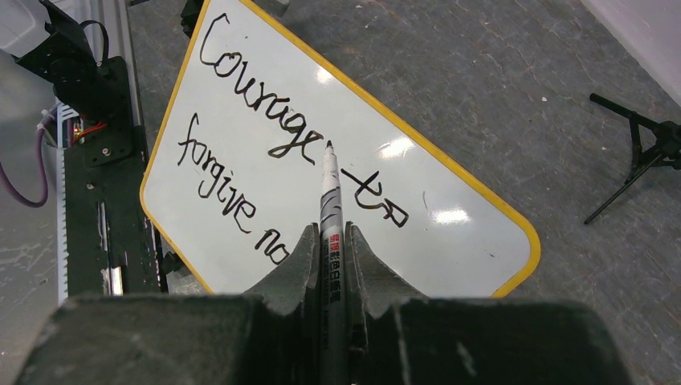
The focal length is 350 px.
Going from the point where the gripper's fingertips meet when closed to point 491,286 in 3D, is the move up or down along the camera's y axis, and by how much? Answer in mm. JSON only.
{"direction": "down", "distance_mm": 45}

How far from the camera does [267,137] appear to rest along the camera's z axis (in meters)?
0.306

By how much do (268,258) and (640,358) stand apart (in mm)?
388

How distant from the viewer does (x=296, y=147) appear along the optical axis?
29.2 centimetres

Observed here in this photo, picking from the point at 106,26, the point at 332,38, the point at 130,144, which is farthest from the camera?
the point at 106,26

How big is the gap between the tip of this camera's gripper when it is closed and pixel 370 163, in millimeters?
120

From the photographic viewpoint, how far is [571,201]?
418mm

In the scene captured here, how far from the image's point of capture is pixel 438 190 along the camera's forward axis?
23.7 centimetres

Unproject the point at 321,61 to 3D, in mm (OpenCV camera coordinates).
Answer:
(-13, -102, 267)

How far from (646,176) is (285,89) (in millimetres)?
447

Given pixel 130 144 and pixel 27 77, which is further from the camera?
pixel 27 77

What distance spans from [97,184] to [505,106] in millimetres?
578

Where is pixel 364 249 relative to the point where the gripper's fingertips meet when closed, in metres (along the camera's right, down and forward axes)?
(0.010, 0.001, -0.038)

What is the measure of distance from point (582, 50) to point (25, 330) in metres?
0.827

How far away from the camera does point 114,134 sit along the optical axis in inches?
19.87

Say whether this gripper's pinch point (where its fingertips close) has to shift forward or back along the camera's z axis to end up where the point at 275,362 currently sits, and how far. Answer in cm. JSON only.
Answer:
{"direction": "back", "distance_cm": 11.2}

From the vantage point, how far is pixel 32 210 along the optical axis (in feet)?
1.567

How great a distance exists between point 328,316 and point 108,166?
523mm

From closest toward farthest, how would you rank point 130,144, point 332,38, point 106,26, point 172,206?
1. point 172,206
2. point 130,144
3. point 332,38
4. point 106,26

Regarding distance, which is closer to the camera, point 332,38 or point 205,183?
point 205,183

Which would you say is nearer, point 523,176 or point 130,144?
point 523,176

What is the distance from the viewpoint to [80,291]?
1.399 feet

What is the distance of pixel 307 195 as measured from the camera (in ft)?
0.964

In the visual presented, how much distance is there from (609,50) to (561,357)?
639mm

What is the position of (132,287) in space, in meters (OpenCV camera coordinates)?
(-0.255, 0.117, 0.426)

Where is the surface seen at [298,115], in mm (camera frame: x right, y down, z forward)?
(-33, -64, 285)

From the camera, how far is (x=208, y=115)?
1.115ft
